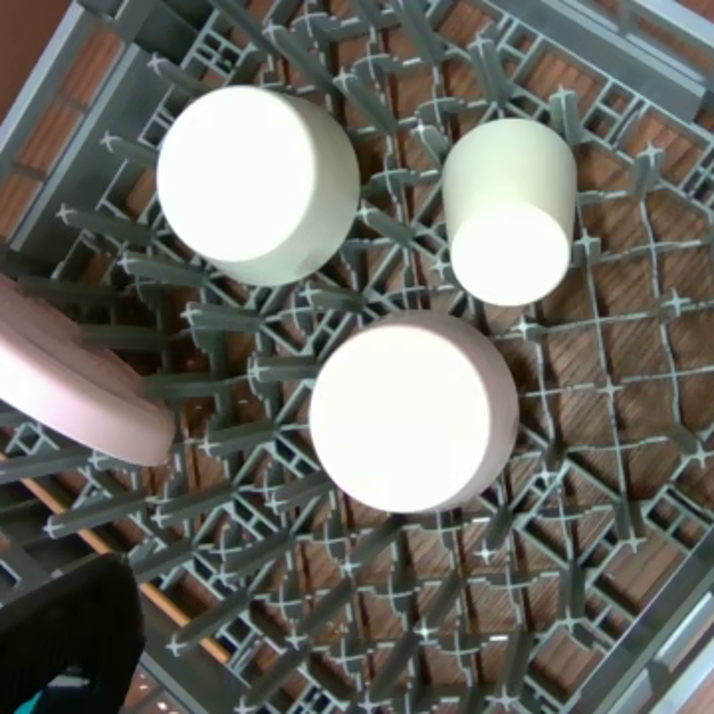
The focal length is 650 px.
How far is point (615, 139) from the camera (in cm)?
39.3
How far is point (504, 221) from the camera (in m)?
0.298
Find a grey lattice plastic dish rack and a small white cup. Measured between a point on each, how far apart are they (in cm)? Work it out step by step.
Grey lattice plastic dish rack: pixel (651, 516), depth ~ 38.7 cm
Small white cup: pixel (258, 185), depth ~ 35.5 cm
Difference across the image ~ 29.7 cm
Depth difference = 38.7 - 35.5 = 3.2 cm
Distance = sqrt(difference across the image**2 + depth difference**2) = sqrt(29.7**2 + 3.2**2) = 29.9 cm
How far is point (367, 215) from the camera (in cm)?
33.9
